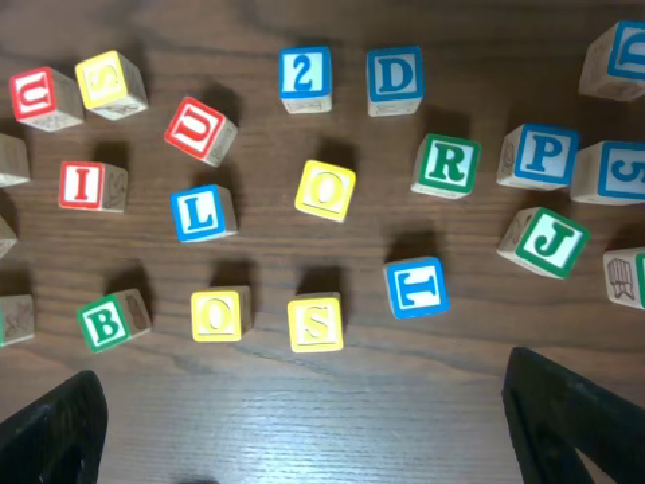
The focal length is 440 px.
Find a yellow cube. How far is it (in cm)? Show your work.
Position in the image: (327, 187)
Edges: (299, 183), (350, 197)
Span in pixels = sqrt((350 - 299)^2 + (197 - 183)^2) = 53 px
Actual span ≈ 3.0 cm
Distance from the camera = focal length * actual span / span in pixels = 440 * 3.0 / 53 = 24.9 cm
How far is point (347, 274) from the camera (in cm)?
28.0
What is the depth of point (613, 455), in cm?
6.6
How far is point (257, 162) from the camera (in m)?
0.288
